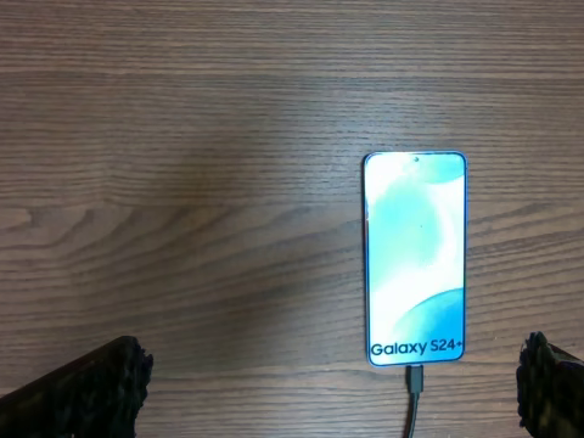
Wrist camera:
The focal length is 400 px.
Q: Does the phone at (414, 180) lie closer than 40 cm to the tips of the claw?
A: yes
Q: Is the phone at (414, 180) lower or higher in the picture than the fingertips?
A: higher
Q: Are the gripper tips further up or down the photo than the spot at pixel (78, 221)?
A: down
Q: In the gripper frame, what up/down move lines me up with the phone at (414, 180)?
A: down: 2.8 cm
